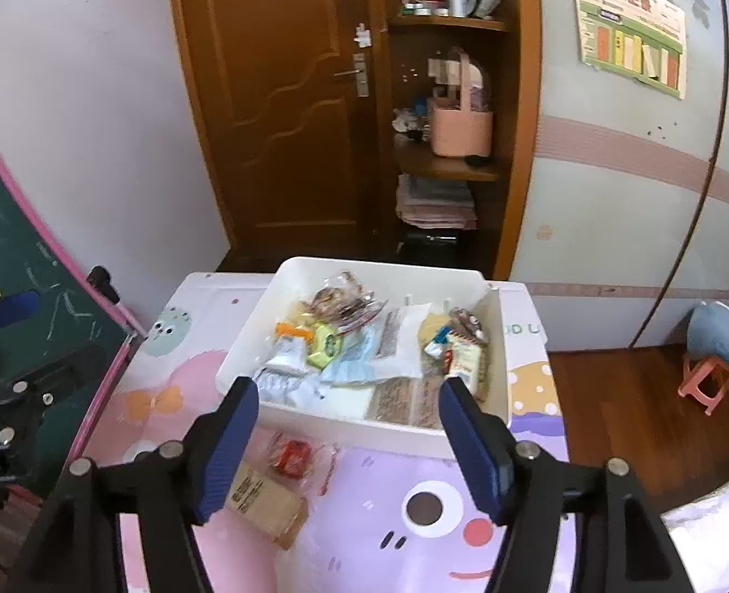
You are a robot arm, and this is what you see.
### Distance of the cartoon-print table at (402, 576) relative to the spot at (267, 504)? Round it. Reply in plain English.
The vector from the spot at (267, 504) to the cartoon-print table at (402, 576) has a length of 6 inches.

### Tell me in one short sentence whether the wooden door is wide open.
No, the wooden door is closed.

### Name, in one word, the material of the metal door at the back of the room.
Wood

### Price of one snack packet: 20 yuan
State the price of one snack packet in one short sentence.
One snack packet costs 20 yuan.

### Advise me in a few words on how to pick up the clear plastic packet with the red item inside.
Pinch it gently, without crushing it.

